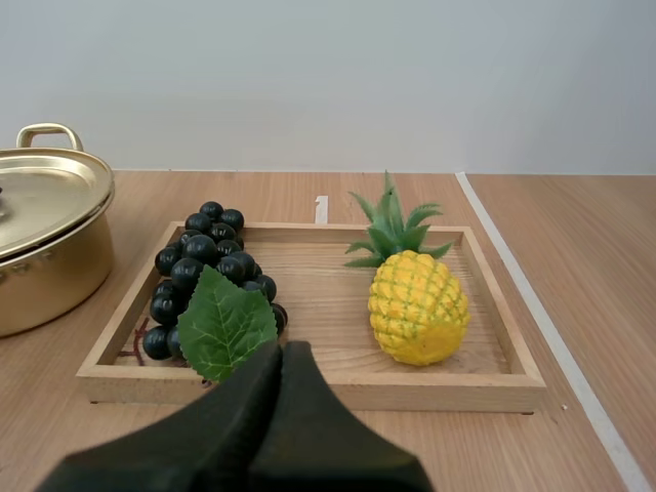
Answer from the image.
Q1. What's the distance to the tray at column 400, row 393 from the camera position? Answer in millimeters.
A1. 221 millimeters

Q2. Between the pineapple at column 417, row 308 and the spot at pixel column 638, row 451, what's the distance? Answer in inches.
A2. 5.6 inches

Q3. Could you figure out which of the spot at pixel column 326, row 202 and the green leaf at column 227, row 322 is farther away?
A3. the spot at pixel column 326, row 202

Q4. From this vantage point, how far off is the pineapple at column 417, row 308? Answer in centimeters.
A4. 21.2 centimeters

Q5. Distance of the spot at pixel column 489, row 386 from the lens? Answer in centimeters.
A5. 21.6 centimeters

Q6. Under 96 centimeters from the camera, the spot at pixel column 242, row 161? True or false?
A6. true

